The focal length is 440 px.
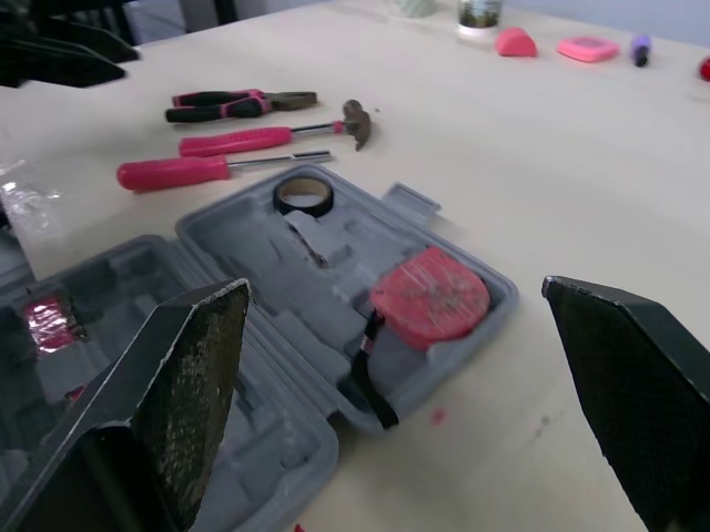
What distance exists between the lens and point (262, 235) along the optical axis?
0.984 feet

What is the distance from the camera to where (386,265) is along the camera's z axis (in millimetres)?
269

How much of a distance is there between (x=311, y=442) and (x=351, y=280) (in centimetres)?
10.4

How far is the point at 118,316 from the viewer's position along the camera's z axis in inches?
9.72

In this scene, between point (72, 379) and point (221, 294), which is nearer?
point (221, 294)

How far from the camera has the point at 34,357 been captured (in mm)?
226

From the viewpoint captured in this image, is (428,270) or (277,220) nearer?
(428,270)

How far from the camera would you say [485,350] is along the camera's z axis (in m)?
0.229

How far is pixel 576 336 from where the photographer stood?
0.089 meters

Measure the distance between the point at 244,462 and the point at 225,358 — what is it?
0.391 ft

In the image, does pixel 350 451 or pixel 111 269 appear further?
pixel 111 269

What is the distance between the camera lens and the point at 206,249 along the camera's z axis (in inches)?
11.33

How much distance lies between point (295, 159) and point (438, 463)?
10.87 inches

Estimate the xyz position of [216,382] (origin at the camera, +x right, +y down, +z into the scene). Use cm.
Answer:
(-2.5, 2.1, 7.9)

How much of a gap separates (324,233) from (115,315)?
5.25 inches

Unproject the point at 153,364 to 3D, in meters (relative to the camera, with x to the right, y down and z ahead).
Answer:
(-0.028, 0.014, 0.061)

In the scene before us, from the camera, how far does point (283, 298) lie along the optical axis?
0.840ft

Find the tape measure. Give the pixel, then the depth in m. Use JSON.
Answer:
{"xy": [430, 295], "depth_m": 0.238}
